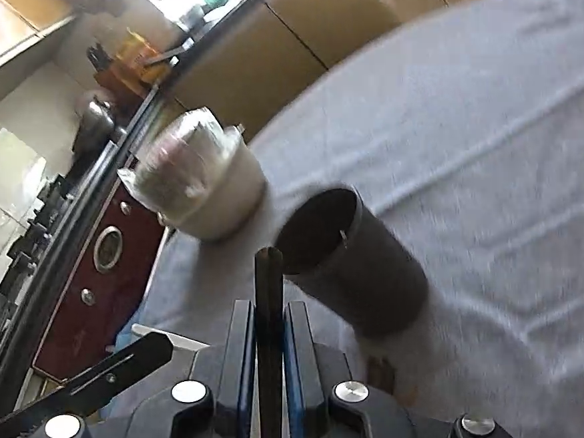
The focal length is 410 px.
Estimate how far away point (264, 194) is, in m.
0.605
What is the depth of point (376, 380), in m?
0.279
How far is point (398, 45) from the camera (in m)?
0.590
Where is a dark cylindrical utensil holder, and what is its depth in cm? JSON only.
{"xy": [340, 253], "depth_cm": 25.1}
